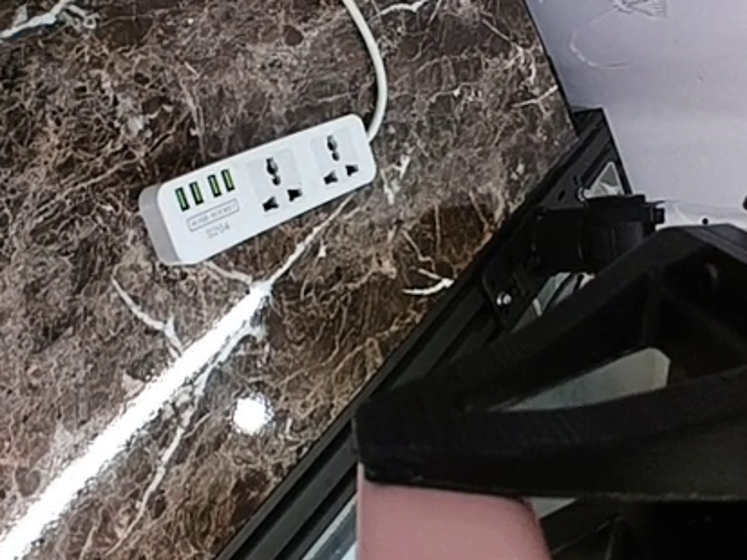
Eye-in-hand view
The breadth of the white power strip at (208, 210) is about 1.8 inches.
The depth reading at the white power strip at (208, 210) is 13.2 inches.
